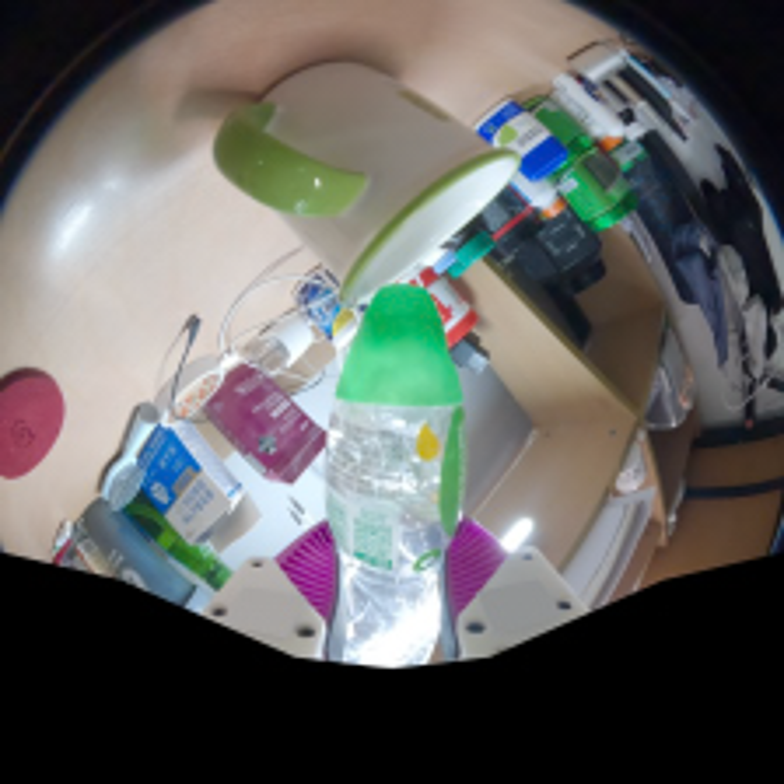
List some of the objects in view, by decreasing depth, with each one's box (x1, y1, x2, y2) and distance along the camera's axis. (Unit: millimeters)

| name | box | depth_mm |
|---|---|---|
| maroon box | [206, 364, 326, 483] | 368 |
| green plastic bottle | [122, 494, 231, 592] | 316 |
| blue and white box | [136, 420, 245, 542] | 279 |

